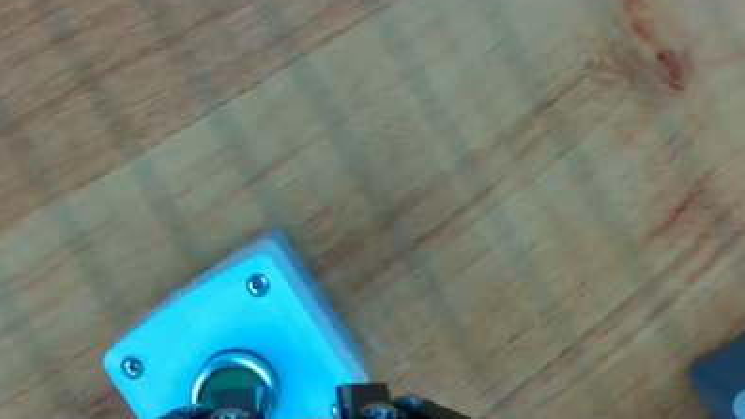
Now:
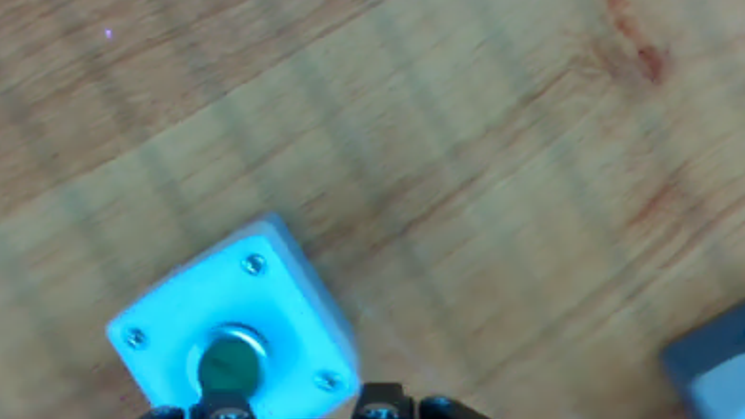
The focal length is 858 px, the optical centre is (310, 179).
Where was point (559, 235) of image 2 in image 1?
[577, 249]
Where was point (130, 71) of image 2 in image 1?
[124, 81]
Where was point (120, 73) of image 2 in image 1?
[113, 83]
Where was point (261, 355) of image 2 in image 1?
[266, 382]
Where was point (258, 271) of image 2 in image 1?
[261, 292]
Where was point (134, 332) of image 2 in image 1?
[130, 360]
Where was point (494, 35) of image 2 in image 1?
[506, 39]
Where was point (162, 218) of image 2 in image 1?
[159, 236]
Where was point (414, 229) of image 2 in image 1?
[425, 245]
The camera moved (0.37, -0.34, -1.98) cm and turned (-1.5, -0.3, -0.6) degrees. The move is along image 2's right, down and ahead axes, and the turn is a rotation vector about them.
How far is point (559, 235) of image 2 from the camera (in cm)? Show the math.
Match in image 1: (577, 249)
Lens distortion: small
Corrected for the turn = (577, 249) rotated by (1.5, 0.3, 0.6) degrees = (581, 229)
Shift in x = 581 - 559 = 22 px
Pixels from centre = 581 - 310 = 271 px
Depth = (focal length × move right - pixels from centre × move ahead) / shift = (858 × 0.37 - 271 × (-1.98)) / 22 = (317.46 - (-536.58)) / 22 = 854.04 / 22 = 38.8 cm
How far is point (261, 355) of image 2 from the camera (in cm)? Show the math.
Match in image 1: (266, 382)
Lens distortion: small
Corrected for the turn = (266, 382) rotated by (1.5, 0.3, 0.6) degrees = (269, 358)
Shift in x = 269 - 261 = 8 px, too small to triangulate
Estimated depth ≈ 31.2 cm
